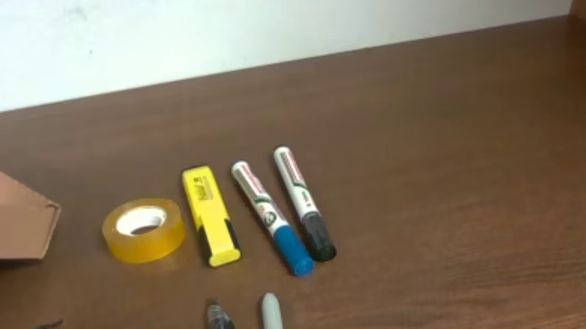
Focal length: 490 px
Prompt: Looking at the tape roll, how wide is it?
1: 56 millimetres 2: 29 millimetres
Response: 1

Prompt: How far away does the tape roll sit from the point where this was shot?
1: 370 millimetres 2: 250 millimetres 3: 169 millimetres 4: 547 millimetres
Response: 1

